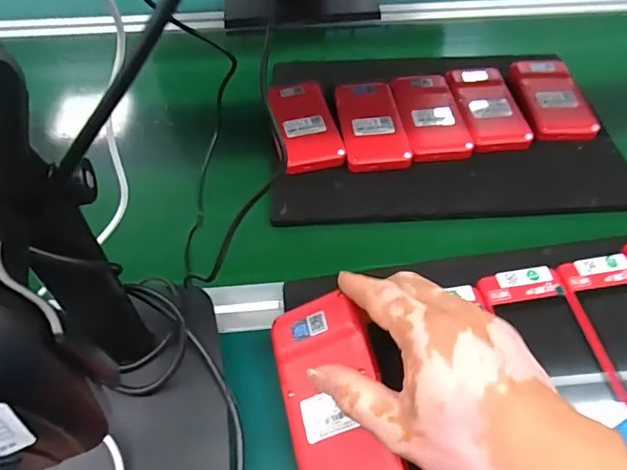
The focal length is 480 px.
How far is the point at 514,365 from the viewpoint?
9.40 inches

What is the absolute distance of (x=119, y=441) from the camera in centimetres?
29.2

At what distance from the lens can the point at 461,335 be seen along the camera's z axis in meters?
0.24

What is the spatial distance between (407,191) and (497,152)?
103 millimetres

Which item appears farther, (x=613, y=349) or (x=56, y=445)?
(x=613, y=349)

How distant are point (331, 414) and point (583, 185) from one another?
32.1 centimetres

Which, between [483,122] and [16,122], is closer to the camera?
[16,122]

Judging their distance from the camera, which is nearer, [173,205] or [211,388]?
[211,388]

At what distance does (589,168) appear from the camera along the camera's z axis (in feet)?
1.47

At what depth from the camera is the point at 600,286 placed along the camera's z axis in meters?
0.35

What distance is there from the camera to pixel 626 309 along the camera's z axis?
1.115ft

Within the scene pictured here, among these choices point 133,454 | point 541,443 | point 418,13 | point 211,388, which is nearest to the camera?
point 541,443

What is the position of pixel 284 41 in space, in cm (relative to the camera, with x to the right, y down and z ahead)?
(-4.5, -30.9, 77.1)

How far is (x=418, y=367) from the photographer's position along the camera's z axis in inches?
9.31

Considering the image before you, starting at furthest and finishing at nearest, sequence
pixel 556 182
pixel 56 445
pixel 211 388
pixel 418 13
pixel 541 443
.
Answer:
pixel 418 13 > pixel 556 182 > pixel 211 388 > pixel 541 443 > pixel 56 445

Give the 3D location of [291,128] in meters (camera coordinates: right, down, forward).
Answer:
(-0.021, -0.105, 0.476)

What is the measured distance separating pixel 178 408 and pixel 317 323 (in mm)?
103

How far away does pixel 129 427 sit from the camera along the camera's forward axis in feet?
0.98

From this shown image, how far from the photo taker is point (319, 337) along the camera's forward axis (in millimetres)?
304

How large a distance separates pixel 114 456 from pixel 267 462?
95 millimetres

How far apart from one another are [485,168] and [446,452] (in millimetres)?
305

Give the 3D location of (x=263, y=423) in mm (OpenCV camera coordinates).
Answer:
(-34, 129, 334)

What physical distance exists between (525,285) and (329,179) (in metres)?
0.19
